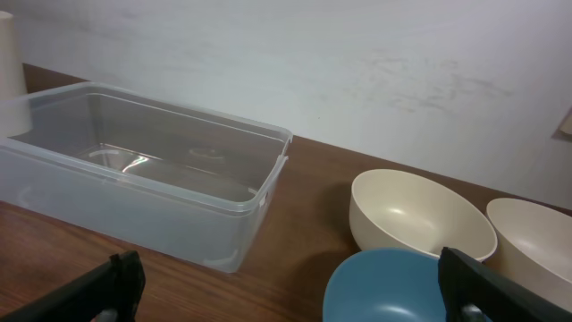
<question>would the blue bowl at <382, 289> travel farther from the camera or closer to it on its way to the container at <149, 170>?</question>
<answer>farther</answer>
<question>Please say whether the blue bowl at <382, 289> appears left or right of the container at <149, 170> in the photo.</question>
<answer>right</answer>
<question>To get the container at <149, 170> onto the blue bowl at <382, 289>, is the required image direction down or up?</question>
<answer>down</answer>
